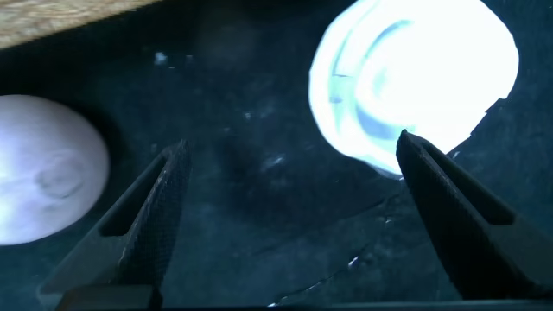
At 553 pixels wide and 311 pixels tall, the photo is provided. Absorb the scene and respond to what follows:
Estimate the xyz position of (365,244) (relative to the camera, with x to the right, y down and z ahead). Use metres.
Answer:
(0.073, 0.070, 0.216)

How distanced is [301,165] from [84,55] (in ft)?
0.45

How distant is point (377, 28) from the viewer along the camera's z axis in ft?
0.50

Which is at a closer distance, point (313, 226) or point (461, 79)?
point (461, 79)

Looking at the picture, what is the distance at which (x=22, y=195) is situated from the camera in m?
0.12

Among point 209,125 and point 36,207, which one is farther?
point 209,125

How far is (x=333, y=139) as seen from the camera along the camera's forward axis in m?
0.18

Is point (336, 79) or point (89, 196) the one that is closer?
point (89, 196)

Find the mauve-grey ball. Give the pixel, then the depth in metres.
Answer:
(43, 168), 0.117 metres

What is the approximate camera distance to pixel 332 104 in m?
0.17

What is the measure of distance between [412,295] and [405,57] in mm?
204

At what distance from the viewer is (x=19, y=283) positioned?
179 millimetres

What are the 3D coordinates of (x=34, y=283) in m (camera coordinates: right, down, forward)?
(-0.155, 0.085, 0.181)

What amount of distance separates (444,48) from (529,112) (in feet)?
0.33

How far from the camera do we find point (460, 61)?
0.536 feet

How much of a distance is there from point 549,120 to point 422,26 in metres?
0.14

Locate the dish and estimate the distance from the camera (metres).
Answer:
(415,78), 0.168 metres

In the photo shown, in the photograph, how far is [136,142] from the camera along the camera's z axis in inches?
6.43

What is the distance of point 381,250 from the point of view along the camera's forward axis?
0.22 meters
